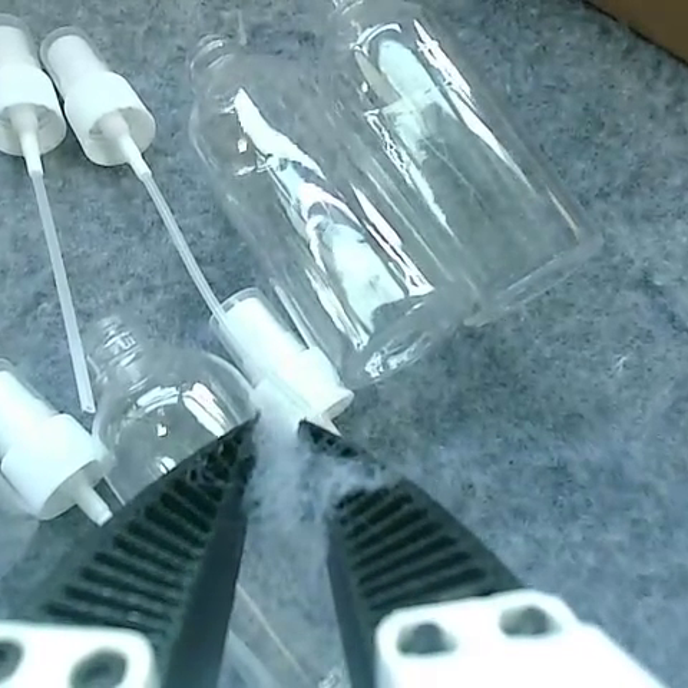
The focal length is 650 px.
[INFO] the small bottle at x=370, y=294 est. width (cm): 4.4
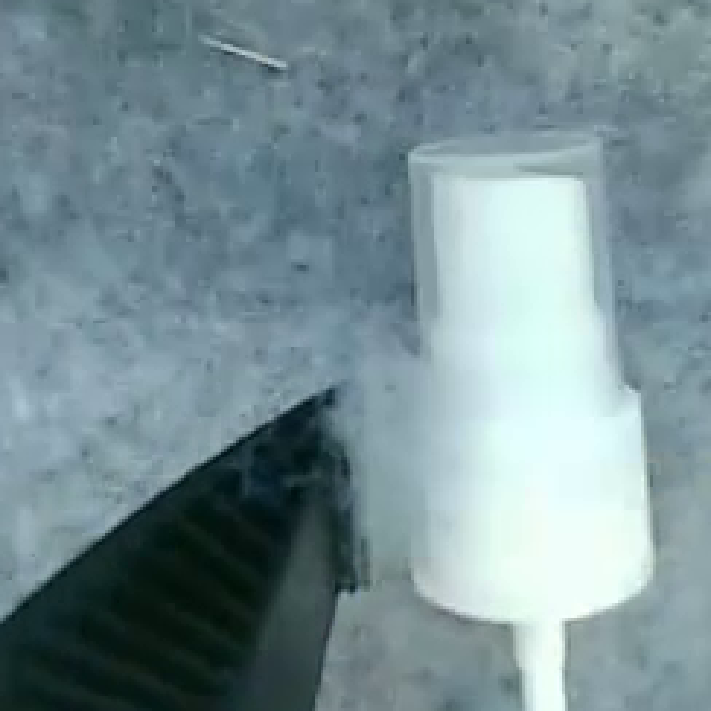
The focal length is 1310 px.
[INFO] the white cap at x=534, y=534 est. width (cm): 1.7
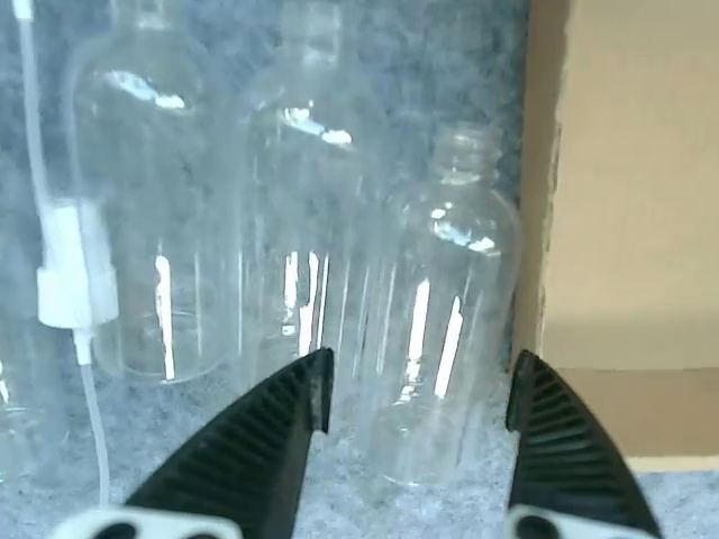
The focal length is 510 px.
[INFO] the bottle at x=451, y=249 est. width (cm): 4.7
